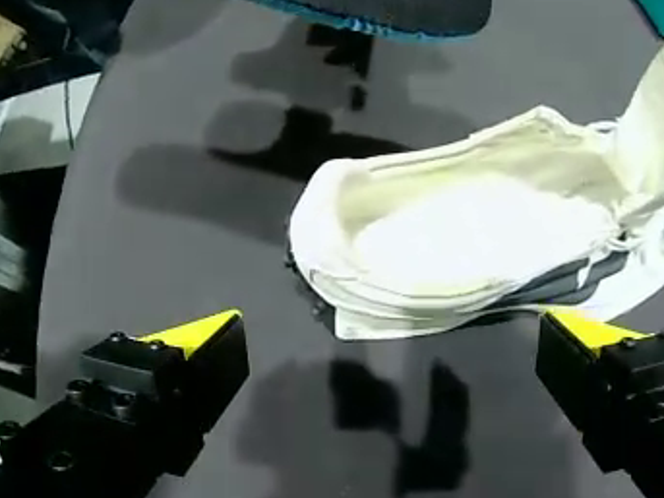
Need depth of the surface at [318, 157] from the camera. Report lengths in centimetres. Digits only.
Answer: 29.8
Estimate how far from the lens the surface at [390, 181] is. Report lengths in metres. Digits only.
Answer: 0.202
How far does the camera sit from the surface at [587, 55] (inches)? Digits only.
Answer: 11.6
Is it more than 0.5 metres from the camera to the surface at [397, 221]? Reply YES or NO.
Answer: NO
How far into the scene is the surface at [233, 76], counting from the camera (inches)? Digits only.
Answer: 13.2
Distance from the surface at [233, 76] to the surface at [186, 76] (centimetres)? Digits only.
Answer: 5.1
